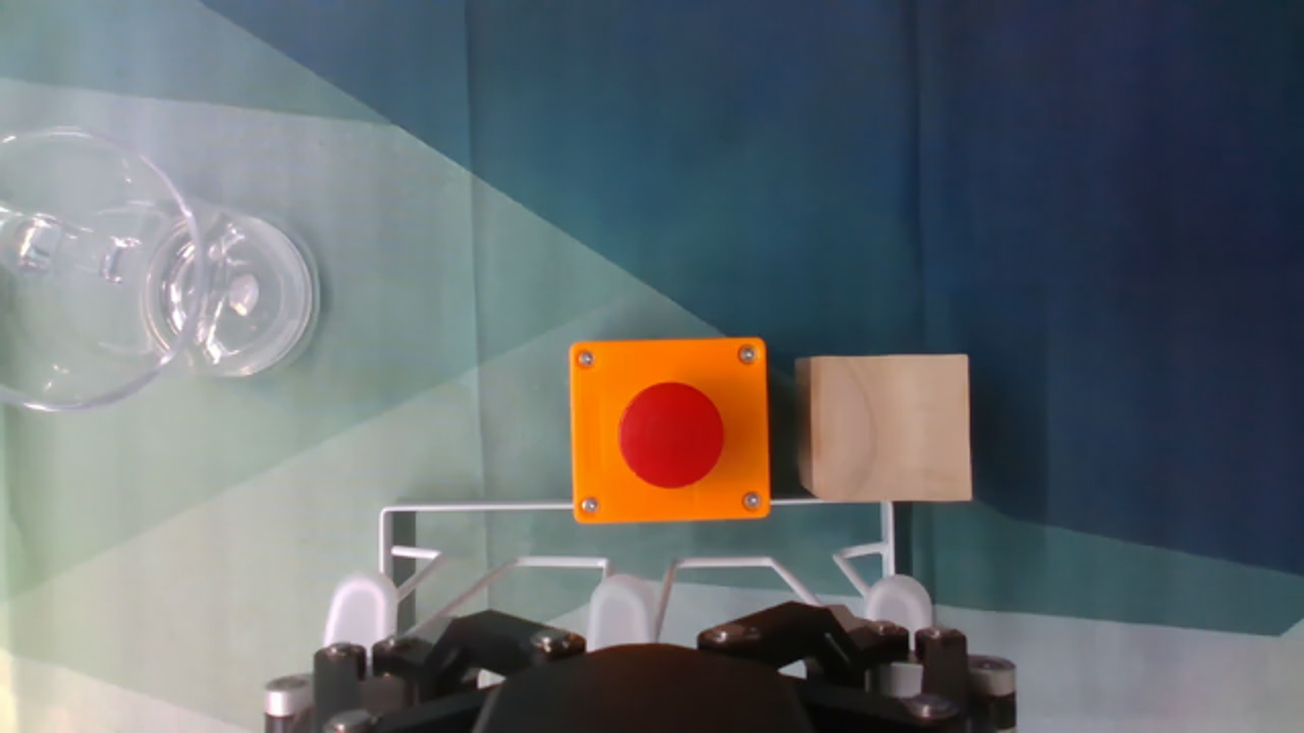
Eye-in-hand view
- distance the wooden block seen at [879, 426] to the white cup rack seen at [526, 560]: 17.2 cm
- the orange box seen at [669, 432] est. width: 7.6 cm
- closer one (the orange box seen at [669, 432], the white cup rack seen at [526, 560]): The orange box
